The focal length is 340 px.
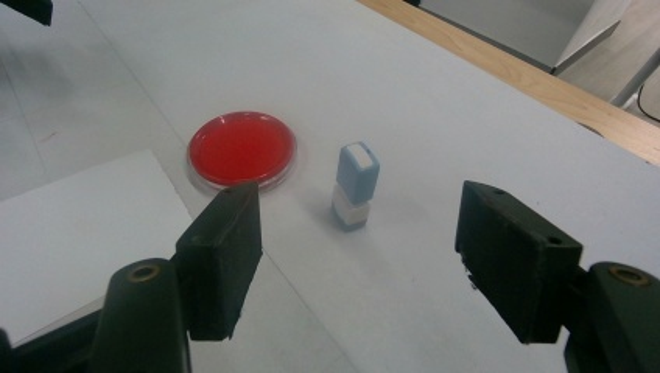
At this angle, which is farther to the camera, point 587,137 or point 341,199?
point 587,137

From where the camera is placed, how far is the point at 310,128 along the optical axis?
28.7 centimetres

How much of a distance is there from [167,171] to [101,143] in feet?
0.210

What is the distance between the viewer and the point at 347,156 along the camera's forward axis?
18.8cm

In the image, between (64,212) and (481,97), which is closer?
(64,212)

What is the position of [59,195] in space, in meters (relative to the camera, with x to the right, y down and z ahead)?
(-0.185, 0.006, 0.231)

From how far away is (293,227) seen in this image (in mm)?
224

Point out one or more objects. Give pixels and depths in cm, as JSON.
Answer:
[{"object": "stamp", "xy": [355, 185], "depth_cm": 18.9}, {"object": "petri dish", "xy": [242, 146], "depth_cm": 25.2}]

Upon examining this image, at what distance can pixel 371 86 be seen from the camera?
331 millimetres

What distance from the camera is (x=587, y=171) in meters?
0.274

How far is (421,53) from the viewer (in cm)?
37.6

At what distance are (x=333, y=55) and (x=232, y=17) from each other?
0.141 m

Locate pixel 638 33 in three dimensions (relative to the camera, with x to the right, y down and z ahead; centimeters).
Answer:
(169.3, -83.5, 184.3)

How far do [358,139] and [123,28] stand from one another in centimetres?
30.3

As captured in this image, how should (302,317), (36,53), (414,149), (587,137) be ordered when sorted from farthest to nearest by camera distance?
(36,53) → (587,137) → (414,149) → (302,317)

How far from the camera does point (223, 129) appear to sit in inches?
10.29

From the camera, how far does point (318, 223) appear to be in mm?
228

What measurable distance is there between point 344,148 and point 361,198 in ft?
0.103
